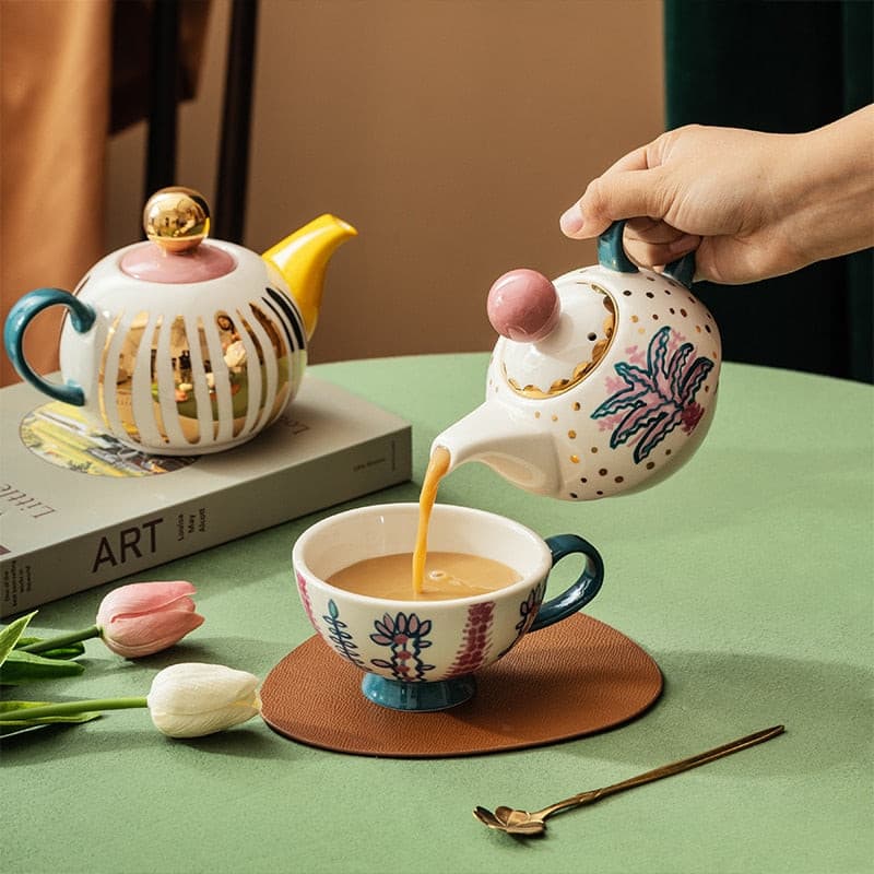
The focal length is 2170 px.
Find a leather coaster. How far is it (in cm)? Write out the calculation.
Pixel: (500, 705)
Edge pixels: (261, 715), (661, 678)
Apparent span = √((661 − 261)² + (715 − 678)²) = 402 px
True span ≈ 17.9 cm
Depth = focal length × true span / apparent span = 2170 × 17.9 / 402 = 96.6 cm
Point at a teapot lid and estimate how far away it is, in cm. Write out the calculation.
Pixel: (550, 330)
Edge pixels: (523, 397), (574, 271)
Apparent span = √((574 − 523)² + (397 − 271)²) = 136 px
True span ≈ 6.0 cm
Depth = focal length × true span / apparent span = 2170 × 6.0 / 136 = 95.7 cm
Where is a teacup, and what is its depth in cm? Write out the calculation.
Pixel: (434, 628)
Edge pixels: (305, 609), (600, 587)
Apparent span = √((600 − 305)² + (609 − 587)²) = 296 px
True span ≈ 12.9 cm
Depth = focal length × true span / apparent span = 2170 × 12.9 / 296 = 94.6 cm
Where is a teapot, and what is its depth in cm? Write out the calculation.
Pixel: (593, 377)
Edge pixels: (447, 471), (694, 272)
Apparent span = √((694 − 447)² + (471 − 272)²) = 317 px
True span ≈ 14.0 cm
Depth = focal length × true span / apparent span = 2170 × 14.0 / 317 = 95.8 cm
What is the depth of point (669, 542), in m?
1.14
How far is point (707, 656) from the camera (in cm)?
101.5
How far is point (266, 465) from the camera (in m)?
1.19
